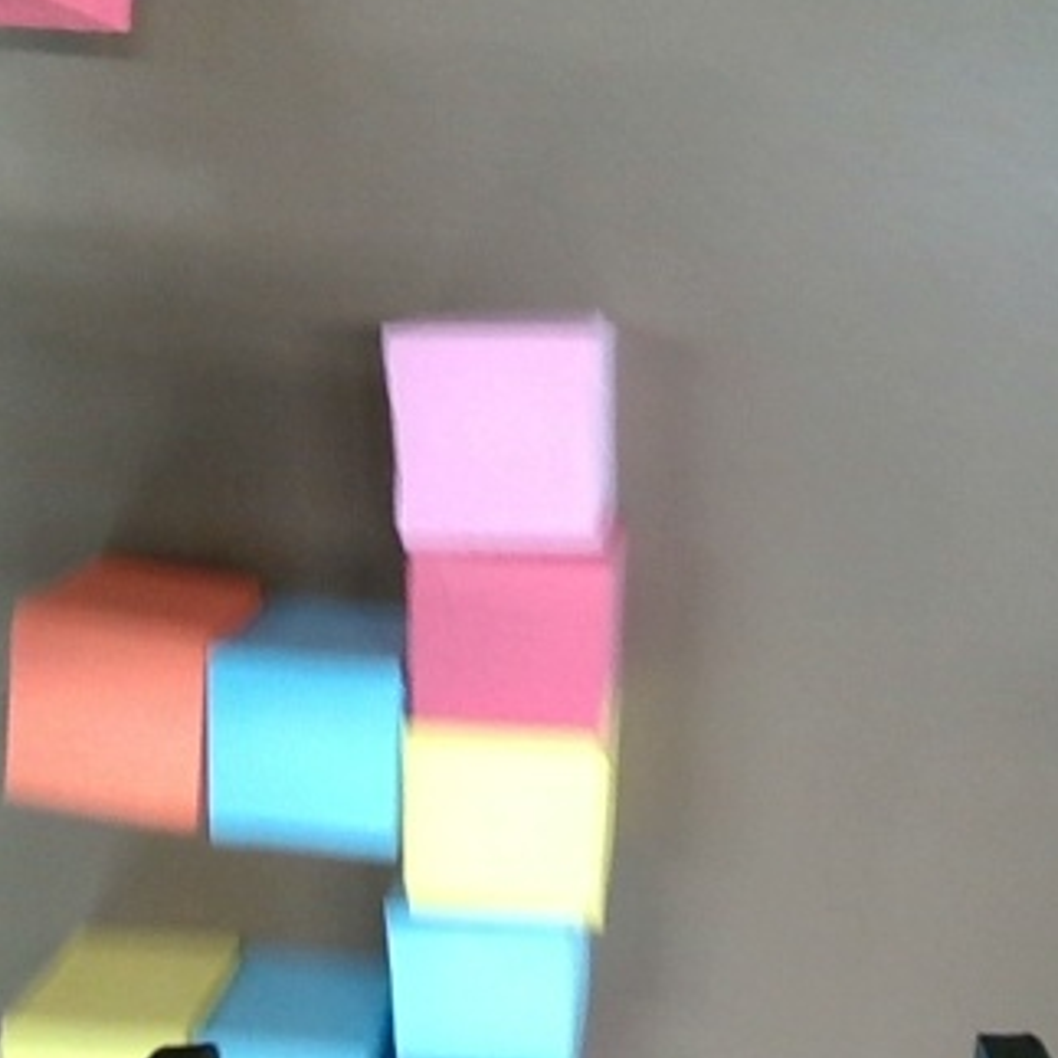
Coming at the yellow block at 506,807 from the same side as the light blue block at 302,692: is that the right or left in the camera image?
a: left
b: right
a: left
If a laser pointer held at the light blue block at 302,692 put its dot on the yellow block at 506,807, in which direction across the image was it shining, right or left?
a: left
b: right
b: right
